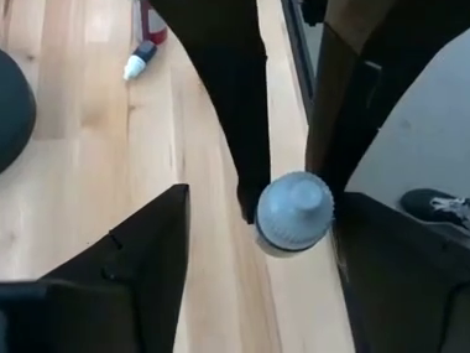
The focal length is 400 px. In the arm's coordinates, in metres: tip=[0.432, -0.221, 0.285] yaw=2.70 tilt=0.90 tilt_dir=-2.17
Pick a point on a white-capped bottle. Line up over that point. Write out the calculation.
White-capped bottle: at (294, 211)
Going straight down, the gripper lands at: (267, 203)
Gap right in the picture ~ -0.002 m
Gap up in the picture ~ -0.011 m
Picture right, in the arm's axes = (cos(yaw), sin(yaw)) = (cos(2.70), sin(2.70)) = (-0.904, 0.427)
Picture up, in the arm's axes = (-sin(yaw), cos(yaw)) = (-0.427, -0.904)
Move = gap right * picture right + gap up * picture up = -0.002 * (-0.904, 0.427) + (-0.011) * (-0.427, -0.904) = (0.007, 0.009) m
Goal = tip + move = (0.432, -0.221) + (0.007, 0.009) = (0.439, -0.212) m
Distance to move = sqrt(0.007**2 + 0.009**2) = 0.011 m
Lined up to begin with (within 0.02 m)? 0.011 < 0.02, so yes
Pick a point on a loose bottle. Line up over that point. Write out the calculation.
Loose bottle: at (144, 43)
Going straight down, the gripper lands at: (267, 203)
Gap right in the picture ~ -0.061 m
Gap up in the picture ~ 0.255 m
Picture right, in the arm's axes = (cos(yaw), sin(yaw)) = (cos(2.70), sin(2.70)) = (-0.904, 0.427)
Picture up, in the arm's axes = (-sin(yaw), cos(yaw)) = (-0.427, -0.904)
Move = gap right * picture right + gap up * picture up = -0.061 * (-0.904, 0.427) + 0.255 * (-0.427, -0.904) = (-0.054, -0.257) m
Goal = tip + move = (0.432, -0.221) + (-0.054, -0.257) = (0.378, -0.478) m
Distance to move = sqrt((-0.054)**2 + (-0.257)**2) = 0.263 m
Lined up to begin with (within 0.02 m)? 0.263 >= 0.02, so no
